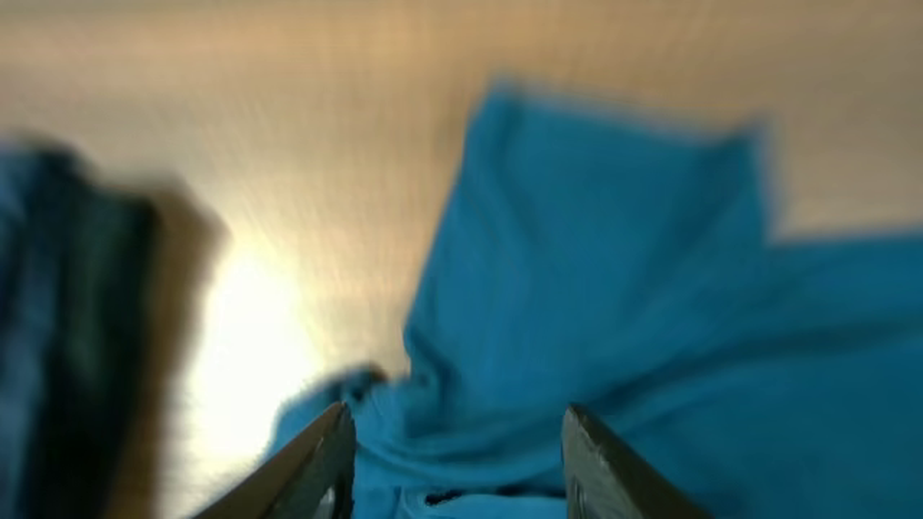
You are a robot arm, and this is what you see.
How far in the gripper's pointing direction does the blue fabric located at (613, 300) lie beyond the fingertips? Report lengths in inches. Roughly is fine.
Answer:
6 inches
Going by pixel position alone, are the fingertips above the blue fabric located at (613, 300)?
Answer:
No
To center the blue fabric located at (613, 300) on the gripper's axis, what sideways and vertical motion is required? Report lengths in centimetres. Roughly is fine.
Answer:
Right: 8 centimetres; down: 6 centimetres
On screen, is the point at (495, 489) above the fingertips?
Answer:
No
